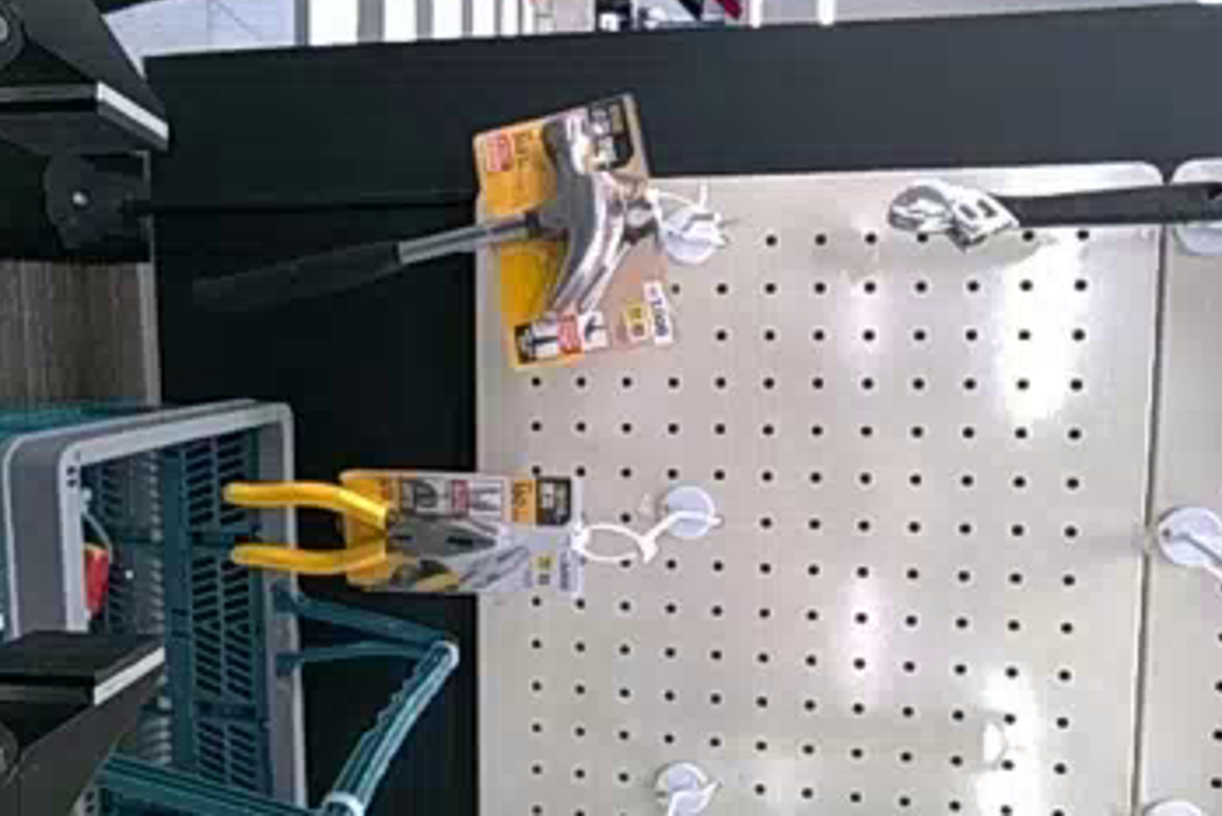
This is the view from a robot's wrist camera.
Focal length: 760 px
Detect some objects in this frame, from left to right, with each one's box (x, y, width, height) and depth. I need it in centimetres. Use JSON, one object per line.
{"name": "black claw hammer", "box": [193, 116, 462, 199], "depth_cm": 38.5}
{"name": "yellow handled pliers", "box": [224, 483, 277, 91], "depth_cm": 42.0}
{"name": "white pegboard", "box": [480, 172, 679, 644], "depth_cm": 45.6}
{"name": "white pegboard hook", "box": [571, 487, 150, 77], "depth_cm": 47.2}
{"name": "white pegboard hook", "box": [648, 186, 80, 80], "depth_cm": 46.8}

